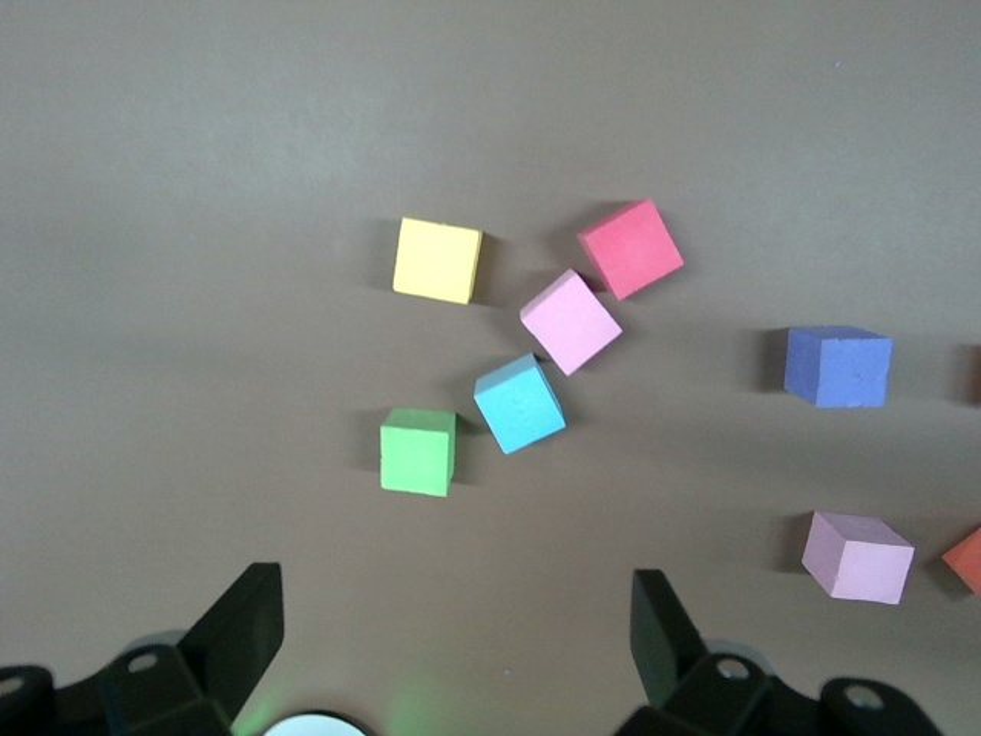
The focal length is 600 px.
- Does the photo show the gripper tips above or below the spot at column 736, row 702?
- Above.
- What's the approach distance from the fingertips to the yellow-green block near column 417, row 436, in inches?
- 13.8 inches.
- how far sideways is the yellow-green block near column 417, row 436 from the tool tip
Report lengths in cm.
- Left by 5.8 centimetres.
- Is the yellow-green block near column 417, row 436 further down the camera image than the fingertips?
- No.
